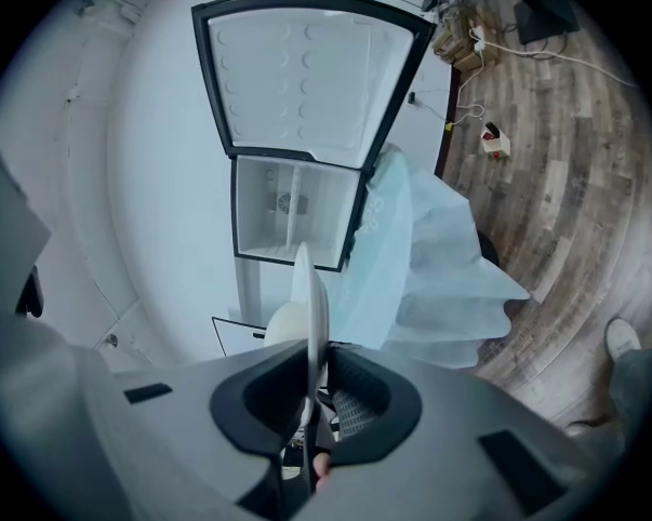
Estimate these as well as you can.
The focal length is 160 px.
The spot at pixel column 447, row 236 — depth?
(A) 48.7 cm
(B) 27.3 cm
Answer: B
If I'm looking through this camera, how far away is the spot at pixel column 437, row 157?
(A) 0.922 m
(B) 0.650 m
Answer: A
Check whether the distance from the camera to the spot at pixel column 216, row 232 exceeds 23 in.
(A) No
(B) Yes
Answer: B
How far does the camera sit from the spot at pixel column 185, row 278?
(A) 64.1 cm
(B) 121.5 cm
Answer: B
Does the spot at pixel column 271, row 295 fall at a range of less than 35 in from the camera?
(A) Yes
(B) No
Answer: B
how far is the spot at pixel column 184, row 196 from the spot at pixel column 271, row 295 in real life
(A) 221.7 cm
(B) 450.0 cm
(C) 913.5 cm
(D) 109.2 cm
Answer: D
